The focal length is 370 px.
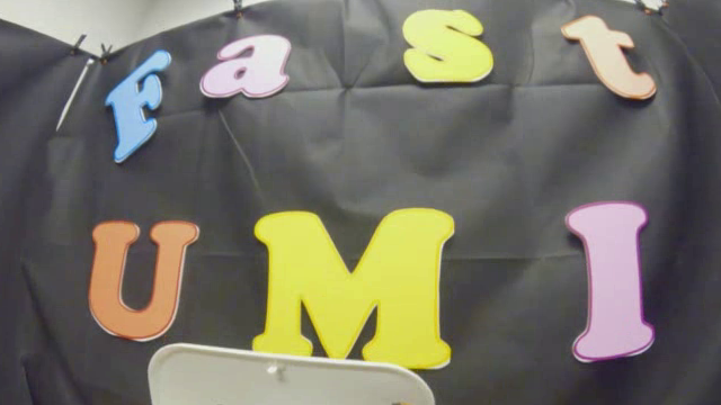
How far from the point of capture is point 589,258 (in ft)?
1.62

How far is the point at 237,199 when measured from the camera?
658mm

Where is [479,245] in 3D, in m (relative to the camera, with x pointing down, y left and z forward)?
(0.074, -0.195, 0.553)

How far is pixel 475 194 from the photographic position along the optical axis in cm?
58.4

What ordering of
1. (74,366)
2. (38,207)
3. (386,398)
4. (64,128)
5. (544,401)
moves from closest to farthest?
(386,398) → (544,401) → (74,366) → (38,207) → (64,128)

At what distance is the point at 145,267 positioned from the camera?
64.0 centimetres

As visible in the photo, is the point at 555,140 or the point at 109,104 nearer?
the point at 555,140

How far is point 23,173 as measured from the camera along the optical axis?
2.280ft

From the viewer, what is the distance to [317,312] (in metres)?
0.56

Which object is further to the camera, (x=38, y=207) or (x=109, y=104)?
(x=109, y=104)

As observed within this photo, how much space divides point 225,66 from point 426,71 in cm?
47.5

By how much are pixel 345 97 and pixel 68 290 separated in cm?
83.2

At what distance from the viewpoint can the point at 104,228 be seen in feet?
2.25

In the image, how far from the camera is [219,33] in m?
0.85

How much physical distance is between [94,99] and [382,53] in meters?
0.90

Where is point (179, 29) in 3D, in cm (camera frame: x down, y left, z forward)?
(-64.4, 52.9, 89.2)

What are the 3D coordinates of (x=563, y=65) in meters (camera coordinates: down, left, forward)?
(-0.337, -0.431, 0.606)

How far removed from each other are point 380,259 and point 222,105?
0.53m

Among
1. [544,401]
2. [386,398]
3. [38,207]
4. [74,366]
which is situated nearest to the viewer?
[386,398]

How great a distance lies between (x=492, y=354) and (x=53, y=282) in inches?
39.62

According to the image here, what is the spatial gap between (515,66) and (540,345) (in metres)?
0.59

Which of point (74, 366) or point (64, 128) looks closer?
point (74, 366)

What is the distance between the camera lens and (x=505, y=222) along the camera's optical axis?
0.56m
